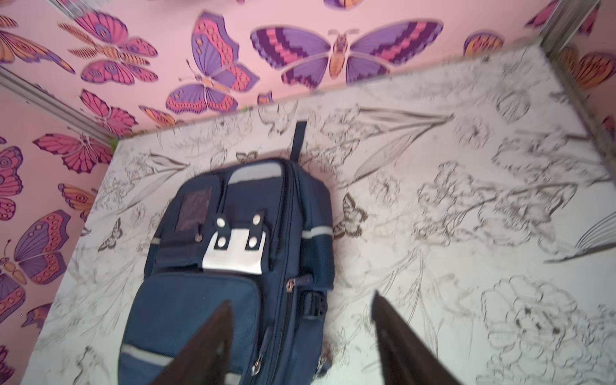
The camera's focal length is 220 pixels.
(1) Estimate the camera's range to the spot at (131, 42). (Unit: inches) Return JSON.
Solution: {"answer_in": 18.6}
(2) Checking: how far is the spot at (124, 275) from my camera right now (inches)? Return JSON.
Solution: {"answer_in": 19.9}
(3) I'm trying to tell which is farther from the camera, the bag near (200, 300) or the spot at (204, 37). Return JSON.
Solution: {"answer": "spot at (204, 37)"}
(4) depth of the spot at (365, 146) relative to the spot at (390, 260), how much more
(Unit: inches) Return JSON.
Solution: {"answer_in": 3.5}
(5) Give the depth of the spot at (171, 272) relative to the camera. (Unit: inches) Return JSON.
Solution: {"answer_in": 14.1}
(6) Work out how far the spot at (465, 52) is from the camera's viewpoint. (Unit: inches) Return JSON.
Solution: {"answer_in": 18.2}
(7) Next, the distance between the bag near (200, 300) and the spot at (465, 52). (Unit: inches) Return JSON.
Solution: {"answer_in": 26.3}
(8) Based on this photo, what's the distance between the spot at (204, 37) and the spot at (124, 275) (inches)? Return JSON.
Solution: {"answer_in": 21.0}
